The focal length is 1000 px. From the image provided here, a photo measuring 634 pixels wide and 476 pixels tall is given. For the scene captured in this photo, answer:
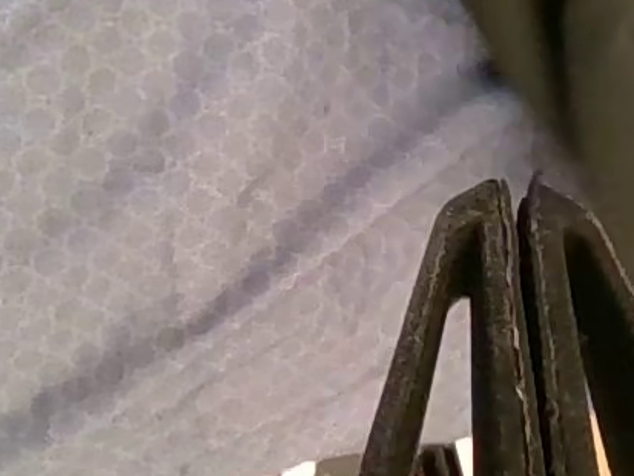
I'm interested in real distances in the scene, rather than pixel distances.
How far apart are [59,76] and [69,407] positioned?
81mm

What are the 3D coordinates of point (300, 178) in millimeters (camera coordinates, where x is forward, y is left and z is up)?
(251, 4, 15)

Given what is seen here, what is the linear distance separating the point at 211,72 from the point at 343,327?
3.36 inches

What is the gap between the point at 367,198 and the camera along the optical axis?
26.2cm

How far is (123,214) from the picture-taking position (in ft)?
0.760

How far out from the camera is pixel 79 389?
24.4 centimetres

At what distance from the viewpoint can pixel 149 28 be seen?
22.1 cm

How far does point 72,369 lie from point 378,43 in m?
0.108

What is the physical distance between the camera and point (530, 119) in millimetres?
274

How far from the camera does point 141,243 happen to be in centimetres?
23.6

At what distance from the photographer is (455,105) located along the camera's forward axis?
0.269m

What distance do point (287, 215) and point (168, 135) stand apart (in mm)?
39

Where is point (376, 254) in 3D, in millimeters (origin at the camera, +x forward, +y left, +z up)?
(272, -17, -4)

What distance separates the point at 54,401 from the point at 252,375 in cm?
5.4

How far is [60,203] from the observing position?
0.733ft

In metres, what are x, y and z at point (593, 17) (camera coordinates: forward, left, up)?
(0.240, -0.068, 0.054)

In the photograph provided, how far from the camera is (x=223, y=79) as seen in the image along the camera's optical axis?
23.3 cm
